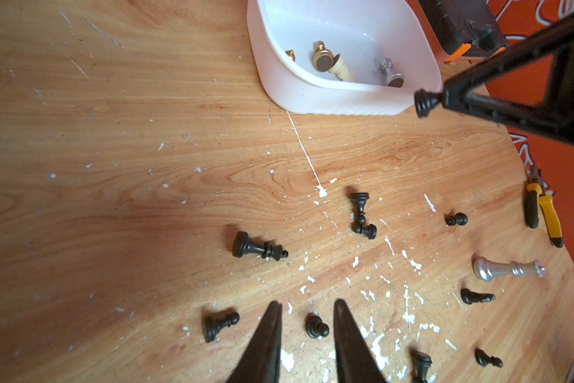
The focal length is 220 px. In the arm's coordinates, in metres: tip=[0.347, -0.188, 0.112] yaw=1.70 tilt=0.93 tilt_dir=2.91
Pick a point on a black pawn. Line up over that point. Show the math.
Black pawn: pixel (317, 326)
Spot straight below the gripper: (255, 296)
Gap right in the picture ~ 0.050 m
Gap up in the picture ~ -0.022 m
Picture right, in the arm's axes = (cos(yaw), sin(yaw)) = (cos(1.70), sin(1.70)) = (-0.129, 0.992)
Picture up, in the arm's axes = (-sin(yaw), cos(yaw)) = (-0.992, -0.129)
Move = gap right * picture right + gap up * picture up = 0.050 * (-0.129, 0.992) + (-0.022) * (-0.992, -0.129) = (0.015, 0.052) m
Goal = tip + move = (0.347, -0.188) + (0.015, 0.052) = (0.362, -0.136) m
Length of the move = sqrt(0.015**2 + 0.052**2) = 0.054 m
Lined up already (within 0.02 m)? 0.054 >= 0.02, so no
